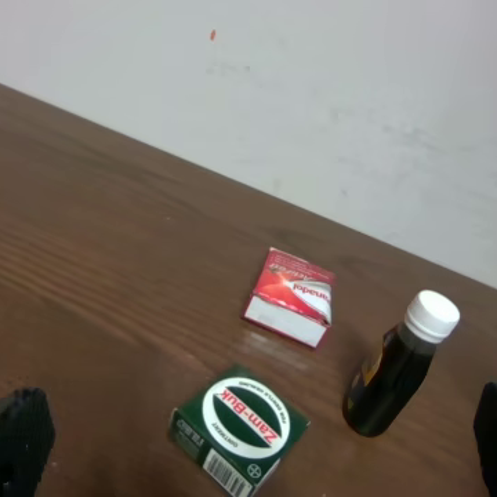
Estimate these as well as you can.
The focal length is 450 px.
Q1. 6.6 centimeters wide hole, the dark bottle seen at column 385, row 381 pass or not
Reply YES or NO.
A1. YES.

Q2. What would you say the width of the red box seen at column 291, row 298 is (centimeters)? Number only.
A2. 6.5

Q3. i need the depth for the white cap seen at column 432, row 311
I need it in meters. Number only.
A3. 0.277

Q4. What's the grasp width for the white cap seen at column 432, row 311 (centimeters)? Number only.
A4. 2.9

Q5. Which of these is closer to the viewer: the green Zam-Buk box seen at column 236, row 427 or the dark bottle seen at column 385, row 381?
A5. green Zam-Buk box

